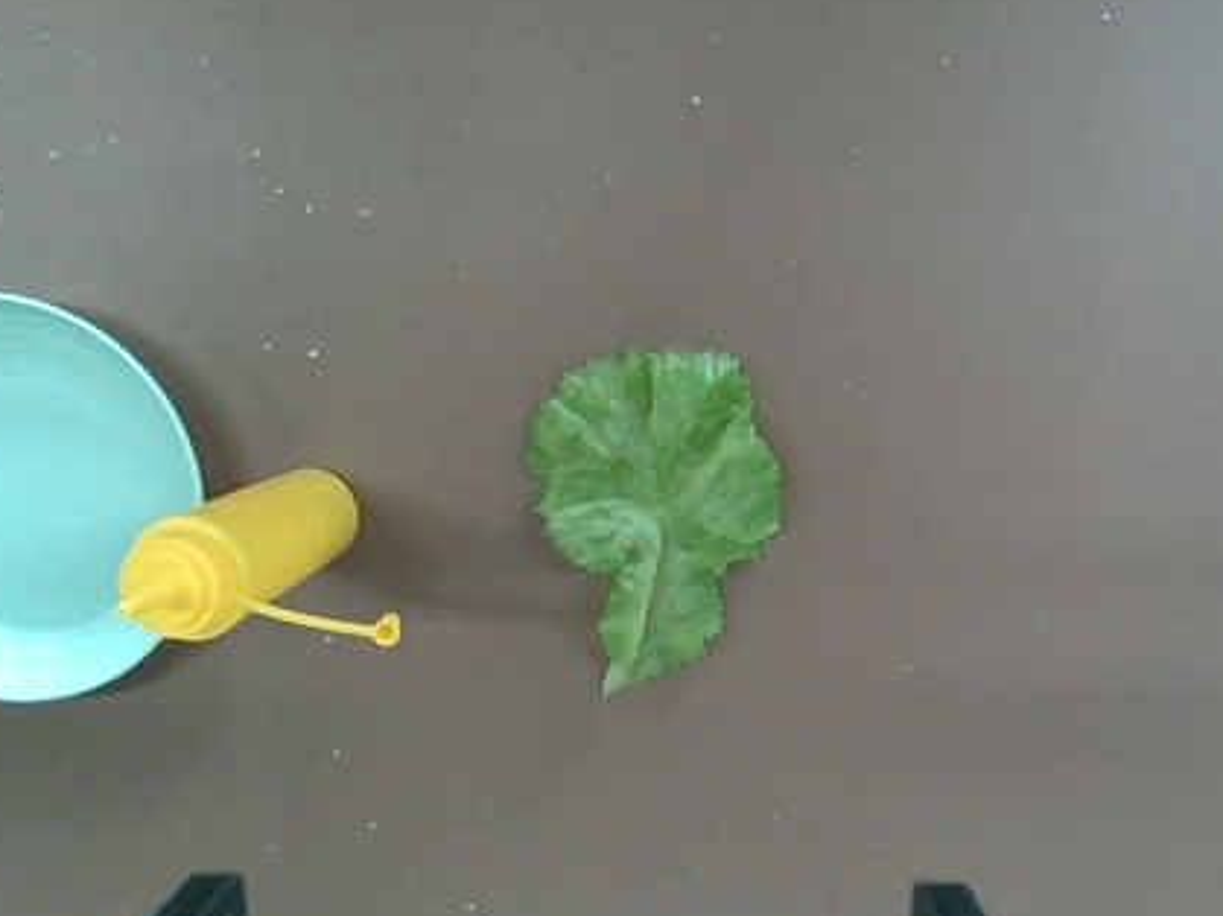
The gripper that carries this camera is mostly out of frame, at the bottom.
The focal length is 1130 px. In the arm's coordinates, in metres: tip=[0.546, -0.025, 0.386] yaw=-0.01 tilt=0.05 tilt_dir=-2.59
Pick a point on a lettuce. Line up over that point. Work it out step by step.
Lettuce: at (652, 465)
Where the gripper would land: (670, 508)
Offset right in the picture ~ -0.008 m
Offset up in the picture ~ 0.021 m
Picture right, in the arm's axes = (cos(yaw), sin(yaw)) = (cos(-0.01), sin(-0.01)) = (1.000, -0.010)
Picture up, in the arm's axes = (-sin(yaw), cos(yaw)) = (0.010, 1.000)
Move = offset right * picture right + offset up * picture up = -0.008 * (1.000, -0.010) + 0.021 * (0.010, 1.000) = (-0.008, 0.021) m
New position = tip + move = (0.546, -0.025) + (-0.008, 0.021) = (0.538, -0.004) m
Length of the move = sqrt((-0.008)**2 + 0.021**2) = 0.022 m
Lined up before moving (within 0.02 m)? 0.022 >= 0.02, so no
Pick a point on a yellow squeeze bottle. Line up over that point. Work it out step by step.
Yellow squeeze bottle: at (205, 567)
Where the gripper would land: (670, 508)
Offset right in the picture ~ -0.163 m
Offset up in the picture ~ 0.001 m
Picture right, in the arm's axes = (cos(yaw), sin(yaw)) = (cos(-0.01), sin(-0.01)) = (1.000, -0.010)
Picture up, in the arm's axes = (-sin(yaw), cos(yaw)) = (0.010, 1.000)
Move = offset right * picture right + offset up * picture up = -0.163 * (1.000, -0.010) + 0.001 * (0.010, 1.000) = (-0.163, 0.003) m
New position = tip + move = (0.546, -0.025) + (-0.163, 0.003) = (0.383, -0.022) m
Length of the move = sqrt((-0.163)**2 + 0.003**2) = 0.163 m
Lined up before moving (within 0.02 m)? 0.163 >= 0.02, so no
